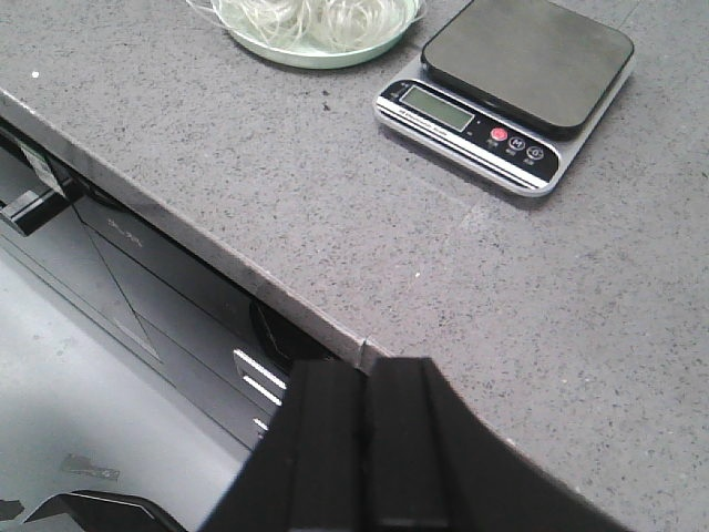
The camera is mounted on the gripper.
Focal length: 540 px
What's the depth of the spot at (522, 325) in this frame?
33.8 centimetres
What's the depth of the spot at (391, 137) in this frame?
42.1 centimetres
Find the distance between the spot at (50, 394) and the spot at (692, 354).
118.7 centimetres
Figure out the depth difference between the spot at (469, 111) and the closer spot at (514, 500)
34.0 centimetres
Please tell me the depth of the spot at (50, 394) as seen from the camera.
114.7 centimetres
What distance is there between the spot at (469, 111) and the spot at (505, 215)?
8.6 centimetres
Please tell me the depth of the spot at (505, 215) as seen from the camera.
38.6 centimetres
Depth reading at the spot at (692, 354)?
33.5 centimetres
